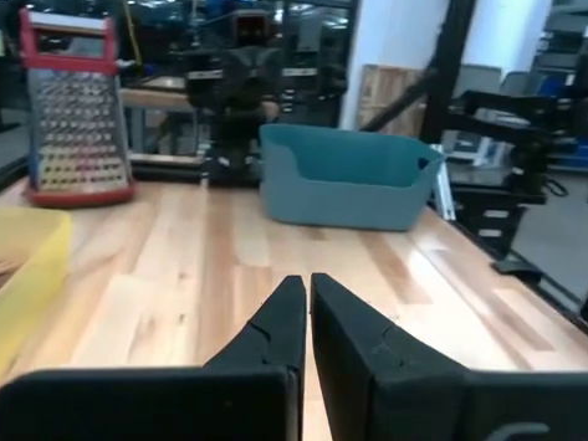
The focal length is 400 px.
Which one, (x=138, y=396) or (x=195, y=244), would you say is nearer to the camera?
(x=138, y=396)

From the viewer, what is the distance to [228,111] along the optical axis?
27.99 inches

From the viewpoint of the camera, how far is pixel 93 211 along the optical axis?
57.5cm

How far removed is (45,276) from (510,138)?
34.67 inches

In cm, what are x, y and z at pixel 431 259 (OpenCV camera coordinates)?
(18.9, 5.3, 56.3)

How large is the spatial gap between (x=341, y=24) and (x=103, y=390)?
17.052 feet

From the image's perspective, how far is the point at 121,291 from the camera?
406mm

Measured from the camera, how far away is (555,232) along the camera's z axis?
3350 mm

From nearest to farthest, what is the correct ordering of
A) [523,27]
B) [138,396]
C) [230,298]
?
[138,396], [230,298], [523,27]

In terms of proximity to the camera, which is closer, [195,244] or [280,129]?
[195,244]

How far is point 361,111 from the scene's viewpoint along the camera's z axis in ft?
16.764

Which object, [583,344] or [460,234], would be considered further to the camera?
[460,234]

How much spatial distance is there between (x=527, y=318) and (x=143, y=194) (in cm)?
57.1

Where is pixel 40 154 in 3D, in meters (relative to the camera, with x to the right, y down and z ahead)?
(-0.352, -0.092, 0.539)

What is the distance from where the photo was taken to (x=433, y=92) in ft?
2.448

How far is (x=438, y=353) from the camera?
0.065 metres

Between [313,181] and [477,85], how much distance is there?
9.961ft

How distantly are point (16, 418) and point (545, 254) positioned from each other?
3.423 metres

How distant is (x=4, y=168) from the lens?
0.624m

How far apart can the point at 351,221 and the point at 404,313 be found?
209 mm

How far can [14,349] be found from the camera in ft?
1.025

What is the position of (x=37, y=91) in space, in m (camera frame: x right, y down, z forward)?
(-0.339, -0.171, 0.514)

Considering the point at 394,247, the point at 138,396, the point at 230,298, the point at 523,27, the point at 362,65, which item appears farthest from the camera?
the point at 362,65
